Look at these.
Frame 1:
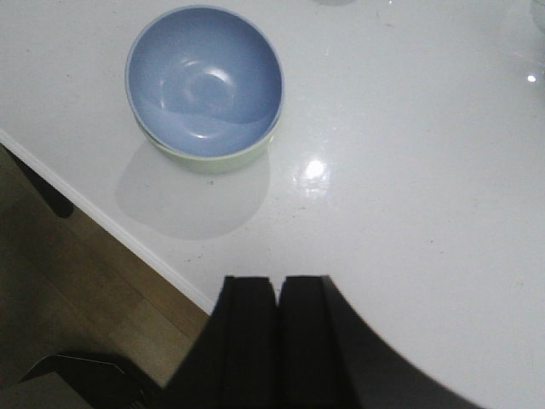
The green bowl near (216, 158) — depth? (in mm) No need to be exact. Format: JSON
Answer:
{"value_mm": 347}
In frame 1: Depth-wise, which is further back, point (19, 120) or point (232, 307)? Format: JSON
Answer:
{"value": "point (19, 120)"}
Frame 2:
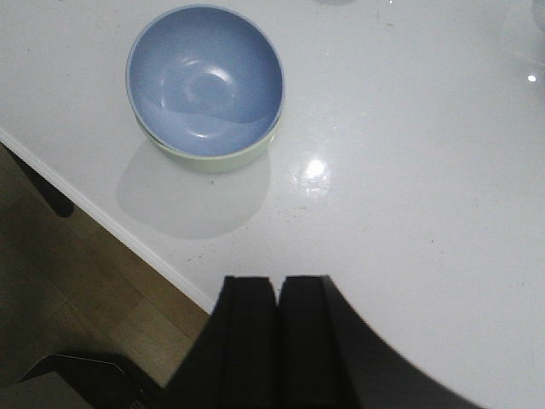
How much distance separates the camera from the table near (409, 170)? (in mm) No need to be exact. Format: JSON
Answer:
{"value_mm": 419}
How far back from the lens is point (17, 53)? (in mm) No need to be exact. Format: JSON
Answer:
{"value_mm": 462}
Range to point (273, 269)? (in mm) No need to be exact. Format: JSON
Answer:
{"value_mm": 364}
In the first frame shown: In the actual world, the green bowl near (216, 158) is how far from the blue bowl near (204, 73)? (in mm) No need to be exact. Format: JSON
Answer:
{"value_mm": 115}
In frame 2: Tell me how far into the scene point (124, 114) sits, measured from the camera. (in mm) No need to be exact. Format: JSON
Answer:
{"value_mm": 432}
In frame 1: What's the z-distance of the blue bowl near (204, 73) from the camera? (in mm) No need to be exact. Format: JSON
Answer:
{"value_mm": 415}
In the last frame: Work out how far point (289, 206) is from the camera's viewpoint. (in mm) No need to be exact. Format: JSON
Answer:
{"value_mm": 393}
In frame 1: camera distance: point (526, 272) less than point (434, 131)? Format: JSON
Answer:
{"value": true}
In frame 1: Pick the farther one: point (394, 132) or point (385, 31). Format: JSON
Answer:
{"value": "point (385, 31)"}
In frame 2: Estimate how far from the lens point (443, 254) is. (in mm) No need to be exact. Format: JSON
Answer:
{"value_mm": 380}
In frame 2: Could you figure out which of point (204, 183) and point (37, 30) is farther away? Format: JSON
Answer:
{"value": "point (37, 30)"}
